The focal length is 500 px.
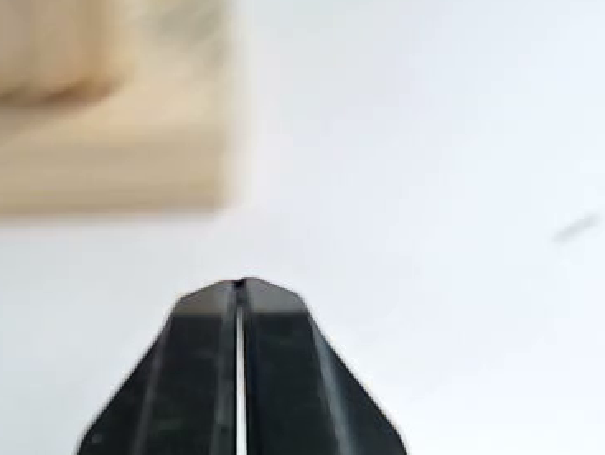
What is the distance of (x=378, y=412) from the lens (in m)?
0.065

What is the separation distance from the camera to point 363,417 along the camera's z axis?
2.49 inches

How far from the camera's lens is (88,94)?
0.146 m

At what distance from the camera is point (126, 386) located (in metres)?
0.062

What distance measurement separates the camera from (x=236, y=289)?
0.278ft

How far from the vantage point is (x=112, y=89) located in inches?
5.80

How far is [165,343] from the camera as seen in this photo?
68mm
